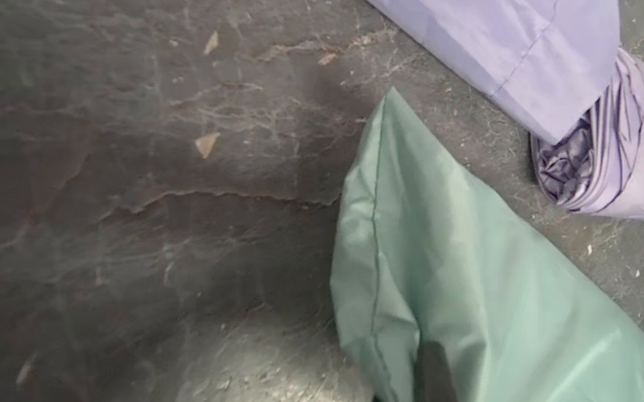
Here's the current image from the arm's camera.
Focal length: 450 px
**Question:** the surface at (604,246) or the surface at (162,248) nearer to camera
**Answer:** The surface at (162,248).

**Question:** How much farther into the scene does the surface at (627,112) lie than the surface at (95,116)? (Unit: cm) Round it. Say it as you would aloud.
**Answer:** Four centimetres.

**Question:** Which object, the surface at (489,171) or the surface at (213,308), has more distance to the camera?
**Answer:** The surface at (489,171).

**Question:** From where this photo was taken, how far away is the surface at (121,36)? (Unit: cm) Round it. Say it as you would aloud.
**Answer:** Eleven centimetres.

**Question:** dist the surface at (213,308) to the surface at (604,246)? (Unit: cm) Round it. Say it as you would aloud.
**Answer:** Nineteen centimetres.

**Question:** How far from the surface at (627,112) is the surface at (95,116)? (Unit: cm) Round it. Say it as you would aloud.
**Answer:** Seventeen centimetres.

